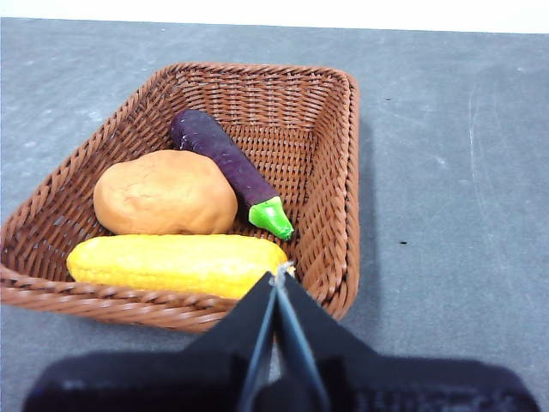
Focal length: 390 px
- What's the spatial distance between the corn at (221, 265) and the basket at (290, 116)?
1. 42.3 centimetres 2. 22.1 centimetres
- 2.
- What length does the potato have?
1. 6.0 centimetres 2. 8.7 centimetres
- 2.
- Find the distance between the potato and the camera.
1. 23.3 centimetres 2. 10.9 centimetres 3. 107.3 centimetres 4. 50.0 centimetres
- 1.
